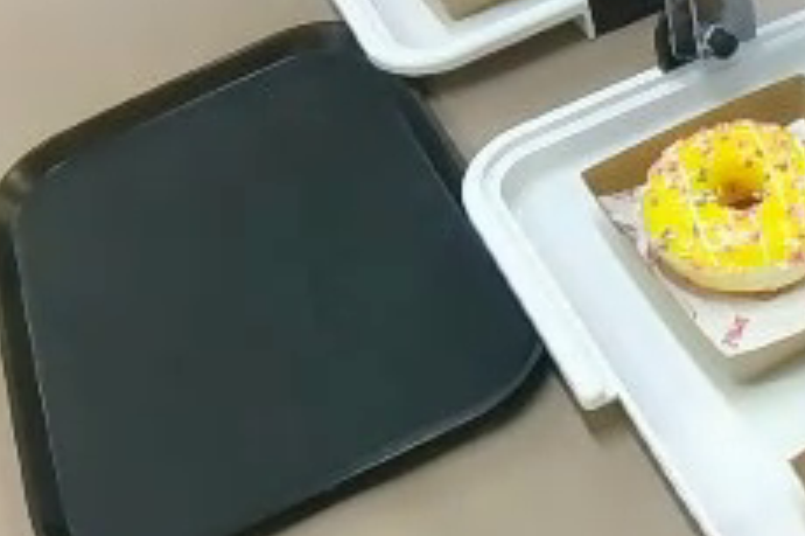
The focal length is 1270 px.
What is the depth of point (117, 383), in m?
0.609
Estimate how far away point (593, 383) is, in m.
0.527
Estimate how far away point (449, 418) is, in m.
0.548
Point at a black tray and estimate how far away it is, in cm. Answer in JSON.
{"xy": [257, 310], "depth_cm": 62.7}
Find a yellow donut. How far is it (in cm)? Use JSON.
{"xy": [740, 201], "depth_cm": 58.3}
